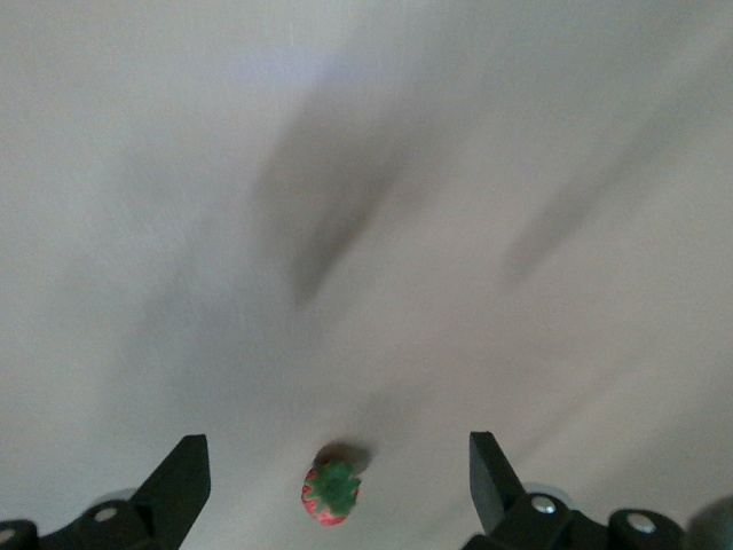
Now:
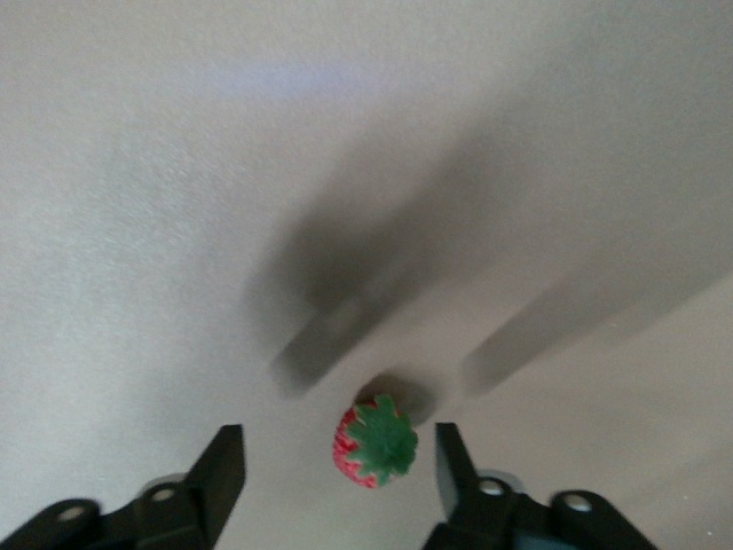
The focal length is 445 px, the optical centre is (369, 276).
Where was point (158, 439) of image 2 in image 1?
[284, 504]
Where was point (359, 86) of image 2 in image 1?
[410, 290]
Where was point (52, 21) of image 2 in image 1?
[233, 284]
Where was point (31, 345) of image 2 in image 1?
hidden
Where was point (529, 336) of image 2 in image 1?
[527, 404]
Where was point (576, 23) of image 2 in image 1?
[530, 245]
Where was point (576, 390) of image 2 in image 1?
[562, 431]
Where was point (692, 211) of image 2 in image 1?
[614, 323]
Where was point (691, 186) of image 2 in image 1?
[610, 310]
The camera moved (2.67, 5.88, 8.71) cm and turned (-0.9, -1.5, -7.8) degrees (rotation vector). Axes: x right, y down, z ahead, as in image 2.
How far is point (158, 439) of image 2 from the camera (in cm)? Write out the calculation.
In image 1: (284, 504)
Lens distortion: small
With the camera's turn undone = (284, 504) rotated by (0.9, 1.5, 7.8) degrees = (267, 481)
Shift in x = 267 - 158 = 109 px
Pixels from centre = 267 - 369 = -102 px
Depth = (focal length * move right - pixels from centre * move ahead) / shift = (445 * 2.67 - (-102) * 8.71) / 109 = (1188.15 - (-888.42)) / 109 = 2076.57 / 109 = 19.1 cm
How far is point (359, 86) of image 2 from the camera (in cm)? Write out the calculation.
In image 1: (410, 290)
Lens distortion: small
With the camera's turn undone = (410, 290) rotated by (0.9, 1.5, 7.8) degrees = (420, 289)
Shift in y = 289 - 86 = 203 px
Pixels from centre = 289 - 276 = 13 px
Depth = (focal length * move down - pixels from centre * move ahead) / shift = (445 * 5.88 - 13 * 8.71) / 203 = (2616.6 - 113.23) / 203 = 2503.37 / 203 = 12.3 cm
